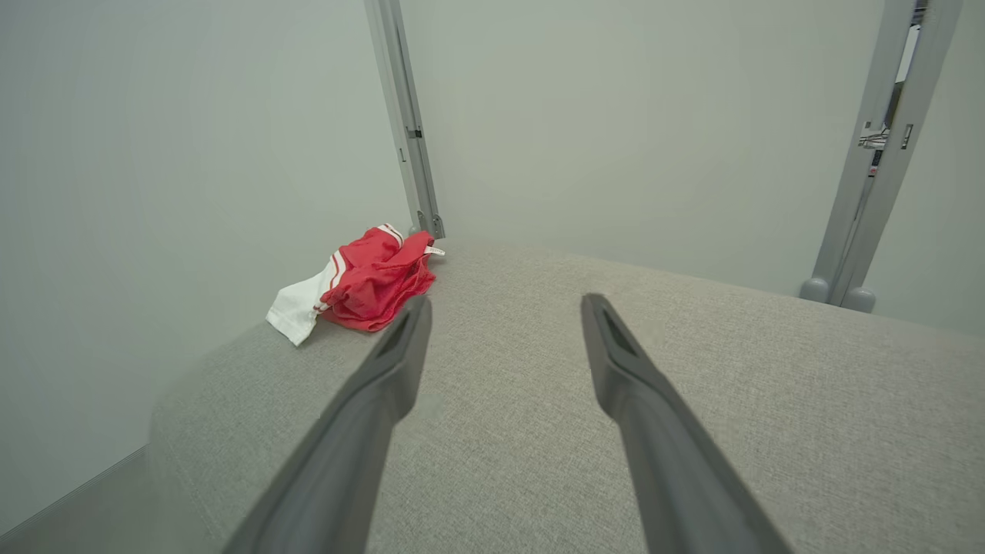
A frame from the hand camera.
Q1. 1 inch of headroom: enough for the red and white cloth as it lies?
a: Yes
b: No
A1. b

